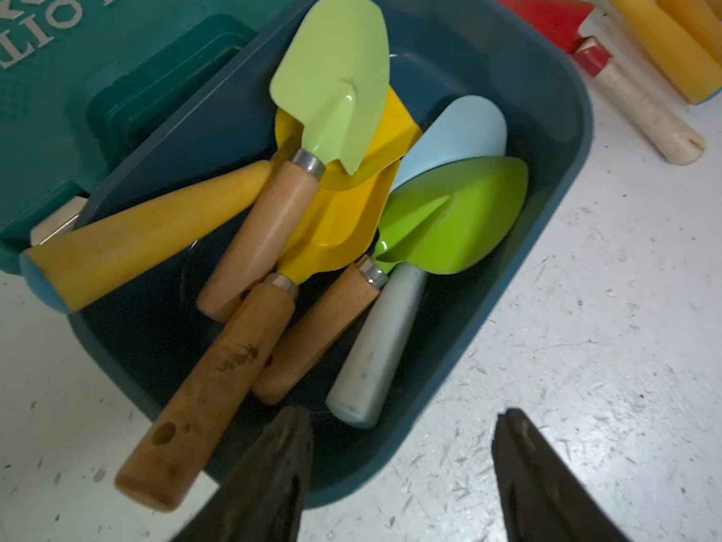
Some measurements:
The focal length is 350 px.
What horizontal-and-vertical displacement aligns the gripper with the red shovel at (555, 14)?
(A) left: 11.0 cm, down: 10.4 cm
(B) right: 11.0 cm, down: 10.4 cm
(C) right: 11.0 cm, up: 10.4 cm
(D) left: 11.0 cm, up: 10.4 cm
Answer:
C
Gripper pointing at the dark teal storage box at (465, 47) with under 4 cm of offset from its axis?
(A) Yes
(B) No
Answer:
B
By how much should the gripper move forward to bring its tips level with the red shovel?
(A) 37.6 cm
(B) 13.6 cm
(C) 22.7 cm
(D) 8.2 cm
Answer:
C
